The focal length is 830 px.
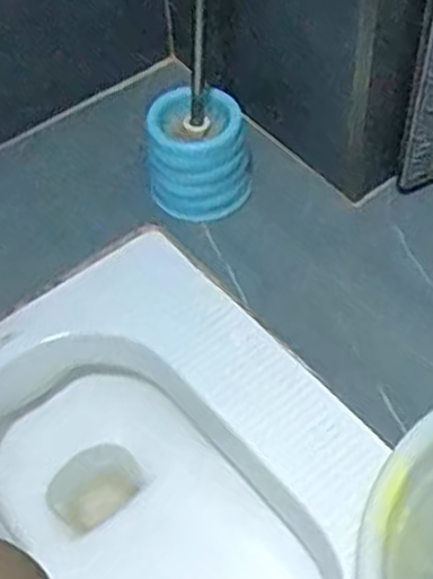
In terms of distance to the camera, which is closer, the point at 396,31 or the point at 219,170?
the point at 396,31

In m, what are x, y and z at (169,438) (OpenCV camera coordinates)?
(-0.055, 0.179, 1.017)

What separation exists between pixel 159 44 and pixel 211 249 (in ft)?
1.127

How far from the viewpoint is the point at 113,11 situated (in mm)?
1092

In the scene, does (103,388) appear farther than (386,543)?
Yes

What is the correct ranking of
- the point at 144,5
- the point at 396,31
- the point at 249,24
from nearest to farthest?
1. the point at 396,31
2. the point at 249,24
3. the point at 144,5

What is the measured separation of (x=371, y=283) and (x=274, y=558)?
0.346m

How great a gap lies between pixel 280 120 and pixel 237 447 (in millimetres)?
405

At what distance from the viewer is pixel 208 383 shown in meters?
1.012

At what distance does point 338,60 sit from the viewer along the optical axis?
0.937m

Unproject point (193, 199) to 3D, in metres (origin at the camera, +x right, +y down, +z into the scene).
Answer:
(-0.028, -0.110, 1.009)

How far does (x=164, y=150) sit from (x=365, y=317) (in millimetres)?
305

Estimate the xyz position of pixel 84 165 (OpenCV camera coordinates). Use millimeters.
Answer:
(-186, -176, 1183)

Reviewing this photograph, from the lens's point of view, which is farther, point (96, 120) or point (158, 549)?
point (96, 120)

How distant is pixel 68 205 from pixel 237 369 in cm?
36.7

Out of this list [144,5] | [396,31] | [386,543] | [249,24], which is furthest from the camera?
[144,5]

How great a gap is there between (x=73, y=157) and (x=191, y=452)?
0.442 m

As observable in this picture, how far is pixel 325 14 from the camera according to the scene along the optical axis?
0.907 metres

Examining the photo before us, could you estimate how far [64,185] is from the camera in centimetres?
117.7

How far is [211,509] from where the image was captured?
101.7 cm

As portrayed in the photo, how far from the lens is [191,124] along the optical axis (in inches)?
38.04

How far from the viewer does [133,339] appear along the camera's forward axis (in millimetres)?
979

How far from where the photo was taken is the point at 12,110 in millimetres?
1083
